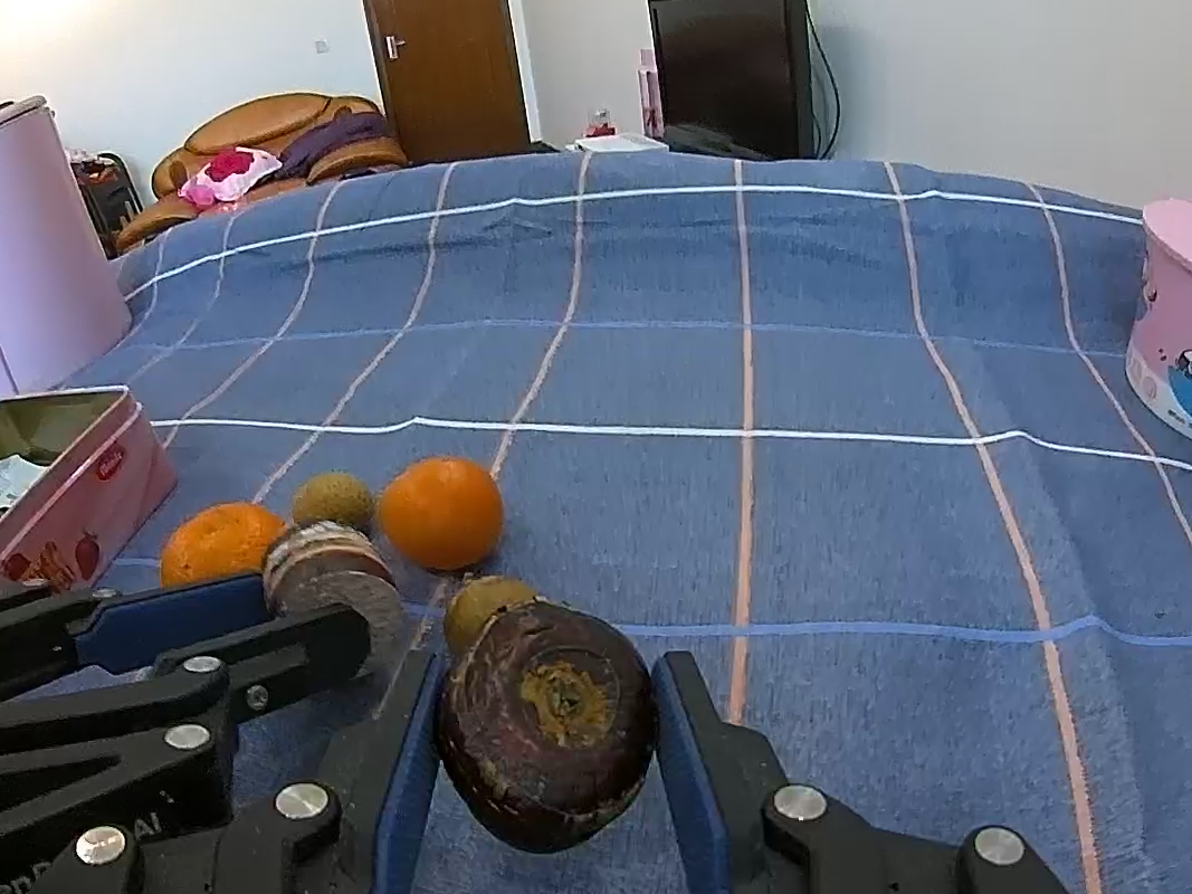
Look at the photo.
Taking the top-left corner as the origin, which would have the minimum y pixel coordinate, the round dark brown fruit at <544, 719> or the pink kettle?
the pink kettle
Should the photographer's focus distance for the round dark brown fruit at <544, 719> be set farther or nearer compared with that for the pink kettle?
nearer
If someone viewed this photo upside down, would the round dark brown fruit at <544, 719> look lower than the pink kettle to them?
no
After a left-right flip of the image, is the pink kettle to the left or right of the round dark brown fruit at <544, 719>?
right
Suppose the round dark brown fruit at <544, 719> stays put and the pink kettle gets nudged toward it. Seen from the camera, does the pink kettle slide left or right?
right
